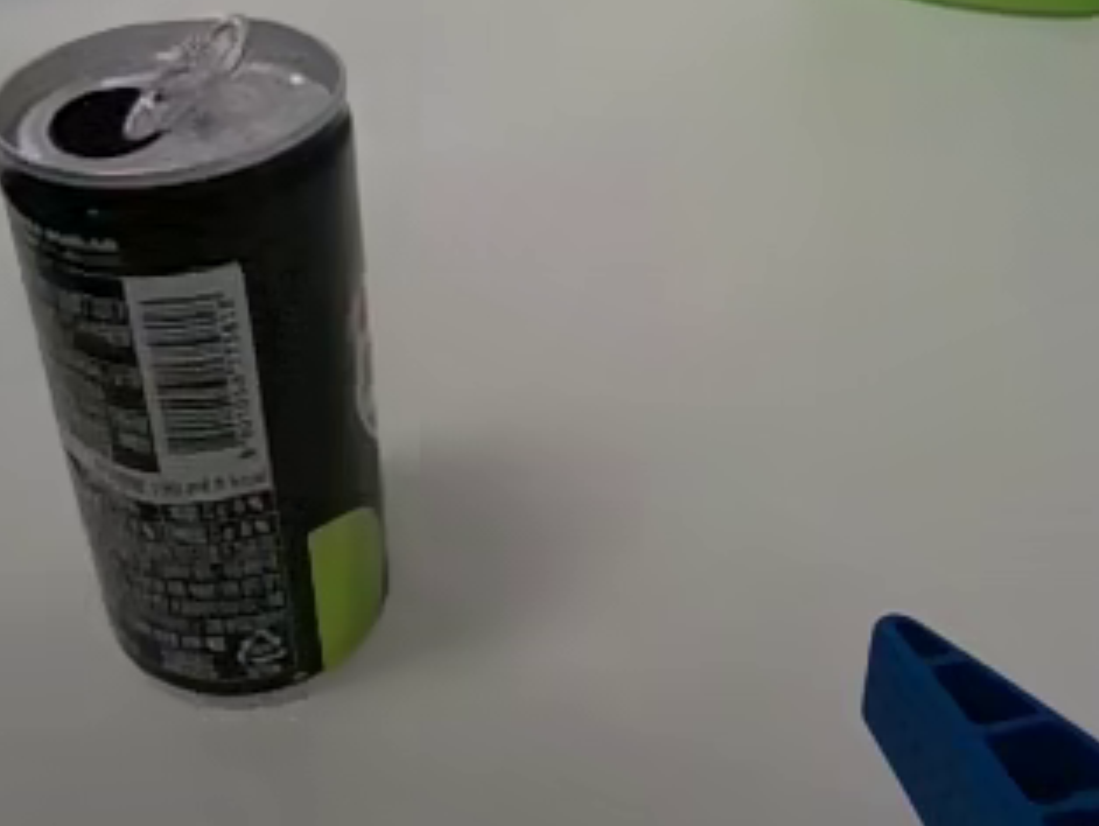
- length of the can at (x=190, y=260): 111 mm.
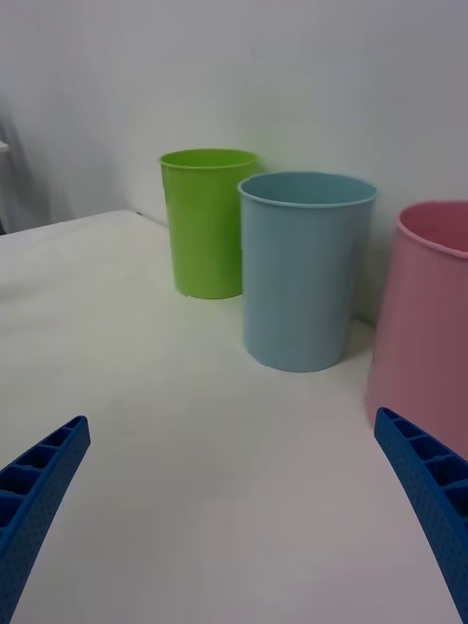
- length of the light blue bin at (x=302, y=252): 263 mm.
